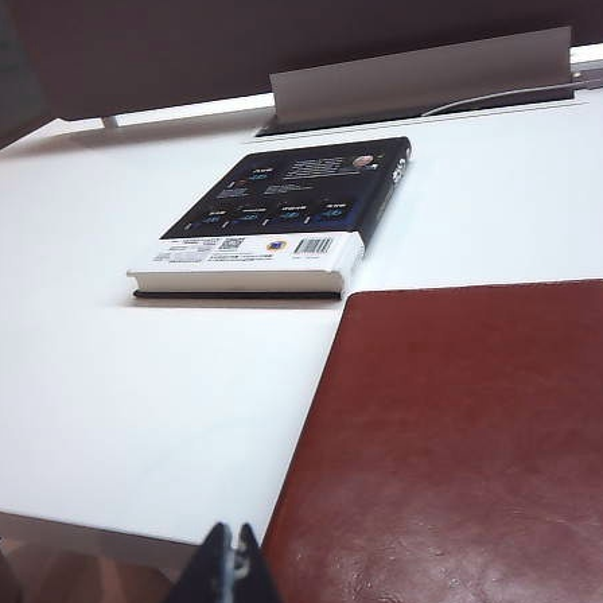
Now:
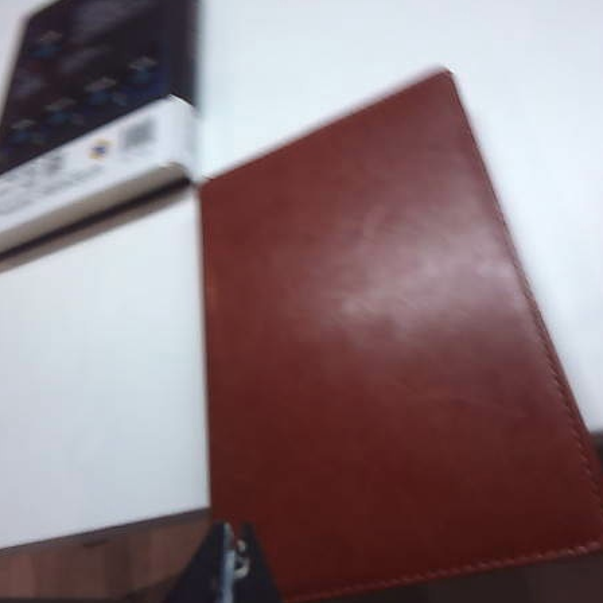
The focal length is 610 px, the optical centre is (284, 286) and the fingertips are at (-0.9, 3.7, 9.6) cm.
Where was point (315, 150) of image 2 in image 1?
[471, 298]
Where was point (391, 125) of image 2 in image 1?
[548, 302]
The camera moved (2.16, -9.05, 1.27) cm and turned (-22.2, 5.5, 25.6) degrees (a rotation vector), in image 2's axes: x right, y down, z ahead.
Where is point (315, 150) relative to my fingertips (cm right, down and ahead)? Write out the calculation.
Match in image 1: (471, 298)
Lens distortion: small
Without the rotation = (471, 298) rotated by (22.2, -5.5, -25.6) degrees = (355, -16)
Disparity in y = -16 - 150 = -166 px
Pixels from centre = -16 - 286 = -302 px
Depth = (focal length * move down - pixels from centre * move ahead) / disparity = (610 * (-9.05) - (-302) * 1.27) / (-166) = (-5520.5 - (-383.54)) / (-166) = -5136.96 / (-166) = 30.9 cm
Right of the camera = (x - centre x) * depth / focal length = (315 - 284) * 30.9 / 610 = 1.6 cm
Down from the camera = (y - centre y) * depth / focal length = (150 - 286) * 30.9 / 610 = -6.9 cm
Offset = (right, down, depth) - fingertips = (1.6, -6.9, 30.9) - (-0.9, 3.7, 9.6) = (2.5, -10.6, 21.3) cm
Between the fingers? no
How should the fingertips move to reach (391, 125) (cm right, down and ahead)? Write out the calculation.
Match in image 1: (548, 302)
Lens distortion: small
Without the rotation = (548, 302) rotated by (22.2, -5.5, -25.6) degrees = (431, -48)
Disparity in y = -48 - 125 = -173 px
Pixels from centre = -48 - 286 = -334 px
Depth = (focal length * move down - pixels from centre * move ahead) / disparity = (610 * (-9.05) - (-334) * 1.27) / (-173) = (-5520.5 - (-424.18)) / (-173) = -5096.32 / (-173) = 29.5 cm
Right of the camera = (x - centre x) * depth / focal length = (391 - 284) * 29.5 / 610 = 5.2 cm
Down from the camera = (y - centre y) * depth / focal length = (125 - 286) * 29.5 / 610 = -7.8 cm
Offset = (right, down, depth) - fingertips = (5.2, -7.8, 29.5) - (-0.9, 3.7, 9.6) = (6.1, -11.5, 19.9) cm
Between the fingers? no
